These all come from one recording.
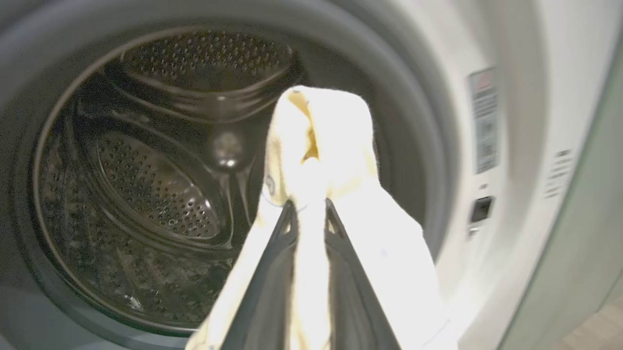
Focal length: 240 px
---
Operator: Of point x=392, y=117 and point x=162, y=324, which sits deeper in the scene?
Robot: point x=162, y=324
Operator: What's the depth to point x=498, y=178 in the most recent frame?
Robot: around 19 cm
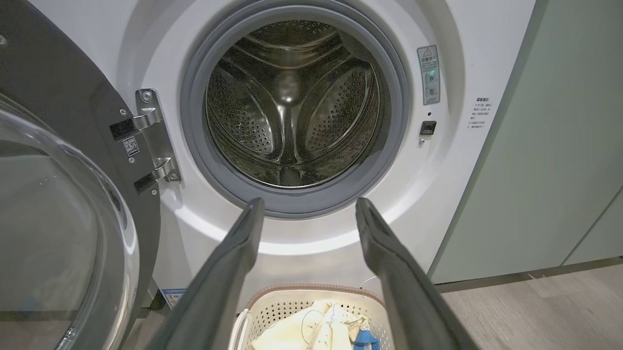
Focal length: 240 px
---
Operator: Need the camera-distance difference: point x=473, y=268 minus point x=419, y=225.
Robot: around 10 cm
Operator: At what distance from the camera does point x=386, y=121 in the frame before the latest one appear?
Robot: around 15 cm
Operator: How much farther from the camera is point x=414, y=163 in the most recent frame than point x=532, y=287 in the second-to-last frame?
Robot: 15 cm
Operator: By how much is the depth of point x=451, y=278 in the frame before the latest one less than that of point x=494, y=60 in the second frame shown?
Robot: 8 cm
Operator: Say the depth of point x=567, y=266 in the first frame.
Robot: around 25 cm
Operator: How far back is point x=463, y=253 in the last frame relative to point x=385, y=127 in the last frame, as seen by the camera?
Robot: around 14 cm
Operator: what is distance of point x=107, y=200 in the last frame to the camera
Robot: around 19 cm
